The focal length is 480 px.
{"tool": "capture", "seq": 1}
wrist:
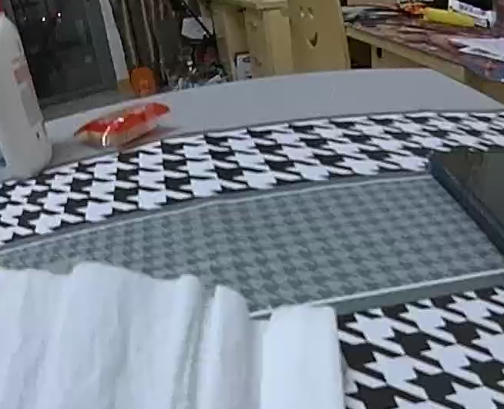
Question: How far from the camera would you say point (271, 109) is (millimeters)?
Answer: About 446 millimeters

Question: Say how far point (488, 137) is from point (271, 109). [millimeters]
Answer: About 198 millimeters

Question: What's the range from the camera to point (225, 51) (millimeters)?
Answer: About 2767 millimeters

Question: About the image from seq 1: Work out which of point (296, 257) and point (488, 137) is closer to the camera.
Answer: Point (296, 257)

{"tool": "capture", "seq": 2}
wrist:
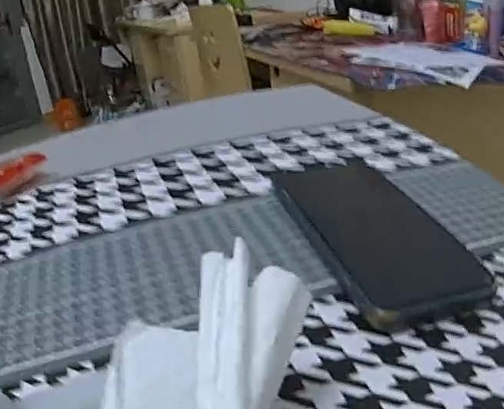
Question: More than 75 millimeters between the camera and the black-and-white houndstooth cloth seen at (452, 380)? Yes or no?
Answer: Yes

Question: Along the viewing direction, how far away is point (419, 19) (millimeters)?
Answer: About 1061 millimeters

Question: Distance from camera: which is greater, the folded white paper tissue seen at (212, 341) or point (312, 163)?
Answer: Point (312, 163)

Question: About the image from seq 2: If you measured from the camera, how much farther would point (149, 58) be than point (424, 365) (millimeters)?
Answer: About 2404 millimeters

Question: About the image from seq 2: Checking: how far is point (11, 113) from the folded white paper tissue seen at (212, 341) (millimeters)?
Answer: About 4107 millimeters

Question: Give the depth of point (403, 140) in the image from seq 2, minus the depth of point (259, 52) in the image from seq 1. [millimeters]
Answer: -1526 millimeters

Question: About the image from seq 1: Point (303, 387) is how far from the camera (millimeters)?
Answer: About 143 millimeters

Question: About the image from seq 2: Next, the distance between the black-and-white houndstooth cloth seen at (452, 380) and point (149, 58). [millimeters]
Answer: About 2666 millimeters

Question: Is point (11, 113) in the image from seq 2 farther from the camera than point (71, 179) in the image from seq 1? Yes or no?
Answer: Yes

